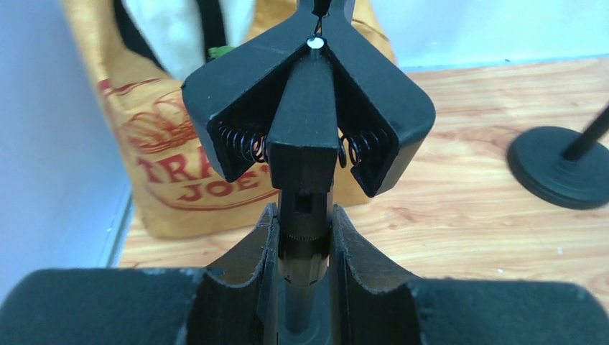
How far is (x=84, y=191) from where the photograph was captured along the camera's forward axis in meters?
0.328

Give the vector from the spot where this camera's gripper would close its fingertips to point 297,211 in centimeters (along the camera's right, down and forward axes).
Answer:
(-0.3, -0.5, -4.2)

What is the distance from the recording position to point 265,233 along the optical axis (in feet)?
0.339

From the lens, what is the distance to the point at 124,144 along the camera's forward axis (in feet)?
0.661

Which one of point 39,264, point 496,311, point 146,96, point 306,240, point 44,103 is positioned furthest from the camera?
point 44,103

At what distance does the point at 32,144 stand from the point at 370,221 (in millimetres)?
320

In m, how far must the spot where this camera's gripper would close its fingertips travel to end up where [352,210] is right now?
0.182

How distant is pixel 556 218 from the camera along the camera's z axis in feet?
1.013

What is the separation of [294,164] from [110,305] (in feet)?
0.168

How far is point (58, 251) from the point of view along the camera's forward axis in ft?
0.948

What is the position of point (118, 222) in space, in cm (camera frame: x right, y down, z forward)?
(-22.0, 5.4, 35.4)

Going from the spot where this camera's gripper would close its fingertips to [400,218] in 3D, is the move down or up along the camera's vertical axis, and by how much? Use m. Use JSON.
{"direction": "down", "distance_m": 0.026}

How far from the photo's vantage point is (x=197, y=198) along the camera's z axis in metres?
0.242

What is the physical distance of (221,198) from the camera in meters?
0.248

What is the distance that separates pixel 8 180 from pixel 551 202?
0.500 metres

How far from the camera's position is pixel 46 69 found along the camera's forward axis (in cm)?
29.4

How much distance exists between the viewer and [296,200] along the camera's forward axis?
104mm

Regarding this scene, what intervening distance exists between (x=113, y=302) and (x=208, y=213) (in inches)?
9.58

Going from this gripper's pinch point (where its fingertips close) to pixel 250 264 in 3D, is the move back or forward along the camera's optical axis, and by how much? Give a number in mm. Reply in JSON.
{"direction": "back", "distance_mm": 70}

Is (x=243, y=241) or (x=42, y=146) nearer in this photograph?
(x=243, y=241)

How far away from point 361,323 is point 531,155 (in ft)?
1.188

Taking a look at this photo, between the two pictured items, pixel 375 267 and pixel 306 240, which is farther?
pixel 306 240

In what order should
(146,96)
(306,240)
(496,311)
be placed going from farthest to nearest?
1. (146,96)
2. (306,240)
3. (496,311)

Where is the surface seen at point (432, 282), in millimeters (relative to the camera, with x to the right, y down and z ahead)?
(16, 14, 39)

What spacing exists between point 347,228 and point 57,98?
33.9 centimetres

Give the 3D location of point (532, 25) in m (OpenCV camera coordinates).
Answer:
(0.331, -0.223, 0.456)

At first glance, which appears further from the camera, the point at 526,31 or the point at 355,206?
the point at 526,31
